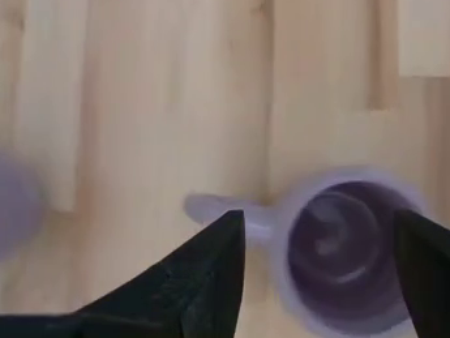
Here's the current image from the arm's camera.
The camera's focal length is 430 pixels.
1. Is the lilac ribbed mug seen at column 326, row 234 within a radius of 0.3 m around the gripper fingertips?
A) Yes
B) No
A)
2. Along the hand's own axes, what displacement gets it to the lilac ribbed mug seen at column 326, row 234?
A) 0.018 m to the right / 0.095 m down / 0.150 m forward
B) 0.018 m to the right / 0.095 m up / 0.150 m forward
A)
